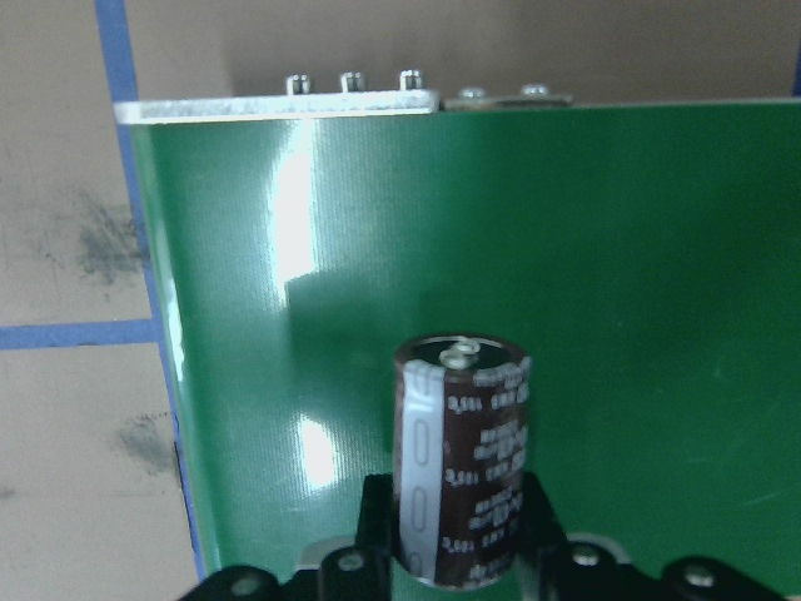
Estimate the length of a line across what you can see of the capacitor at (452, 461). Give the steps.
Real size ≈ 2.9 cm
Endpoints: (394, 461), (525, 463)
Size in the image = √((525 - 394)² + (463 - 461)²) = 131 px
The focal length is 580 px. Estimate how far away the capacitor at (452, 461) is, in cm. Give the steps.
Depth = focal length · real size / size in the image = 580 · 2.9 / 131 = 12.8 cm
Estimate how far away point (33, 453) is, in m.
0.255
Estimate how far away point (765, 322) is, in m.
0.165
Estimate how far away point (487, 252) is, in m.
0.158
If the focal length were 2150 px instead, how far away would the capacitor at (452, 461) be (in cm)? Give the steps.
Depth = focal length · real size / size in the image = 2150 · 2.9 / 131 = 47.6 cm
